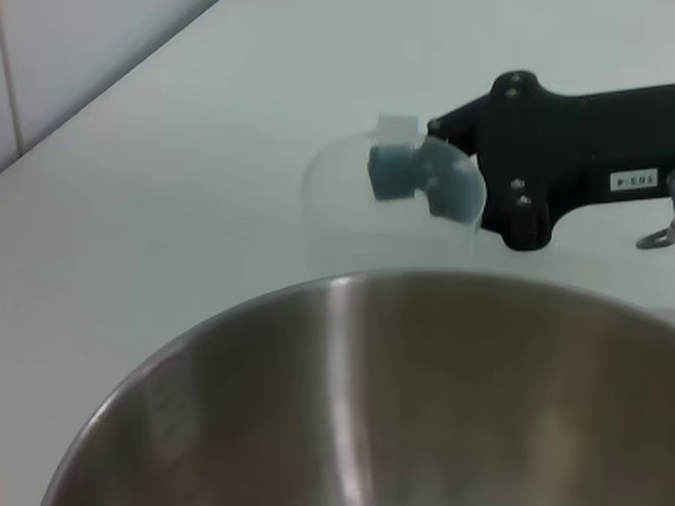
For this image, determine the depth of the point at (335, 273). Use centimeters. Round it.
Approx. 47 cm.
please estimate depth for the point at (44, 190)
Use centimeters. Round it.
Approx. 53 cm.
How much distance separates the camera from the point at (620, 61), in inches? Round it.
Approx. 26 in.
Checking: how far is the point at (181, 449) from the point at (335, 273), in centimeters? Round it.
Approx. 18 cm.
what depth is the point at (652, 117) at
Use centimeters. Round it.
Approx. 40 cm.
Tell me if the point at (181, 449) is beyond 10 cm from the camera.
Yes.
